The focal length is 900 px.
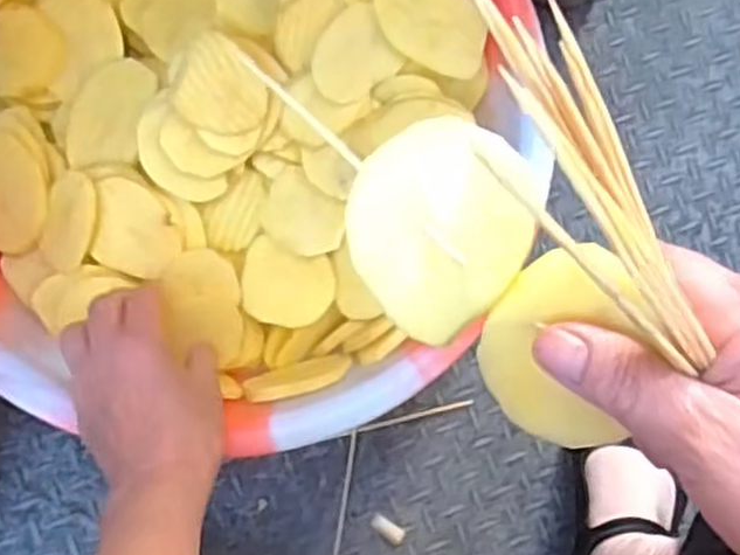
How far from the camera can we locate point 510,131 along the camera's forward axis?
58.0cm

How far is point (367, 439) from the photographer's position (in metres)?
0.670

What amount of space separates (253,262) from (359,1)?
0.180m

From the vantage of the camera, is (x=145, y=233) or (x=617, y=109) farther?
(x=617, y=109)

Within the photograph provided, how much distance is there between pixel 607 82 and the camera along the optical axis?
0.703m

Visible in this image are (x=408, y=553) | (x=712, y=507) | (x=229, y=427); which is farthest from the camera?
(x=408, y=553)

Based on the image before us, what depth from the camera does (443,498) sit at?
0.671 m

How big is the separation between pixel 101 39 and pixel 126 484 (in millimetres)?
297

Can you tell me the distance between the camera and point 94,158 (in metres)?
0.581

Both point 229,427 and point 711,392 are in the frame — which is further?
point 229,427

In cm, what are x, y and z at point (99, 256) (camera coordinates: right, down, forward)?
(-16.7, -1.3, 57.1)

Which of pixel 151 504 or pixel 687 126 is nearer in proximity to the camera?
pixel 151 504

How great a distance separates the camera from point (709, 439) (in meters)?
0.248

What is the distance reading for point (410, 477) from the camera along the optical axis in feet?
2.195

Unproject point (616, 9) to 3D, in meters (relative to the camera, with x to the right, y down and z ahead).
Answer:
(0.200, -0.217, 0.711)

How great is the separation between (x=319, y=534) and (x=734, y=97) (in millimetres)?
477

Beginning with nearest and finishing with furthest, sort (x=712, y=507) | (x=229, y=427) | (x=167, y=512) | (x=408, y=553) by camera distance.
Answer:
(x=712, y=507), (x=167, y=512), (x=229, y=427), (x=408, y=553)

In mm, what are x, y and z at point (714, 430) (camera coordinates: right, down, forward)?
(98, 43, 248)

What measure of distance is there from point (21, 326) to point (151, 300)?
101mm

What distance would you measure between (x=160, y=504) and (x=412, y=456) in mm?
284

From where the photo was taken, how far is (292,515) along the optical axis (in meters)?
0.666

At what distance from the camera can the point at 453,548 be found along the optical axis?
66.8cm

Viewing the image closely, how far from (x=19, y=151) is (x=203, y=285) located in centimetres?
14.2
